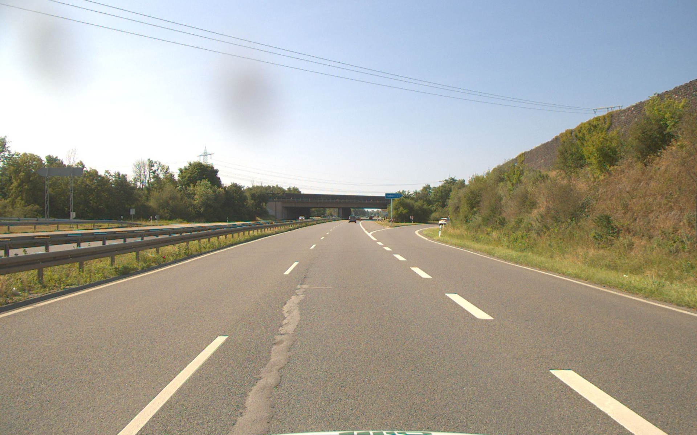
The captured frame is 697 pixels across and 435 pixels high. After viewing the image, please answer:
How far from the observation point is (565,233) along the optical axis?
27903 millimetres

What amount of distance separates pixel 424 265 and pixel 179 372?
14068 millimetres

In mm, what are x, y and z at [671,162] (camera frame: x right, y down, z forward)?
(12384, -1916, 22881)

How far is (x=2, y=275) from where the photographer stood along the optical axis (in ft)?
40.0

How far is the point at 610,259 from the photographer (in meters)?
20.7

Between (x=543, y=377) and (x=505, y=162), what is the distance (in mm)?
50233

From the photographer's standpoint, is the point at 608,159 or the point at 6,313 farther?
the point at 608,159

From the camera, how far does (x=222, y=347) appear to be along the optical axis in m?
6.72

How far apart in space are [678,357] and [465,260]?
1576 centimetres

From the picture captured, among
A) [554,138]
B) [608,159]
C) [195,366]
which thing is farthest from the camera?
[554,138]

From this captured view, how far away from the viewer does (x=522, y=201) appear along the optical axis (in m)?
37.7

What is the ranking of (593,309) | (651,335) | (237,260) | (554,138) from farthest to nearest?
(554,138)
(237,260)
(593,309)
(651,335)

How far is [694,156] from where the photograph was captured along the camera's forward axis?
19125mm

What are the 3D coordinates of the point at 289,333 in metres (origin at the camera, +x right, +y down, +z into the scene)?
(-0.84, 1.49, 7.67)

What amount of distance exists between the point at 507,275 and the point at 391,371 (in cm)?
1140

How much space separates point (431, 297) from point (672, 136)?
61.8ft

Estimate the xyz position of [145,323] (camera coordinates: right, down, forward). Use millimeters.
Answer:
(-2928, 1465, 8212)

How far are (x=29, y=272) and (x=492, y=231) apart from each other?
103ft

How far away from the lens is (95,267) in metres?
15.4

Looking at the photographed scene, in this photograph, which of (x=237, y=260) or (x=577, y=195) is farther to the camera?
(x=577, y=195)

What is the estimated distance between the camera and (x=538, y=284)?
14.3m

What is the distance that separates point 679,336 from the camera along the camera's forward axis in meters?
8.02

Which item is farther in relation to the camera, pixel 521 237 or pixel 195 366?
pixel 521 237
